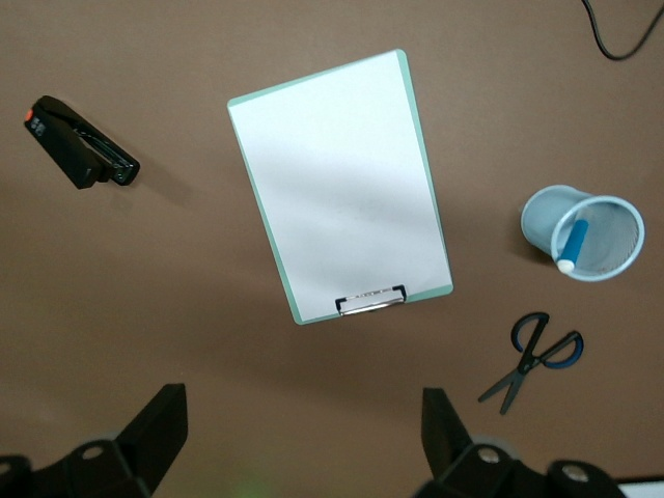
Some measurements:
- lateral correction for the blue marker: Right: 10.5 in
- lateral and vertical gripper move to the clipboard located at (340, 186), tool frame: Right: 0.9 in, up: 4.0 in
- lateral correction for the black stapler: Left: 10.7 in
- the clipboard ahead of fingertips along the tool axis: 14.1 in
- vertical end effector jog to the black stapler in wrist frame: Up: 5.2 in
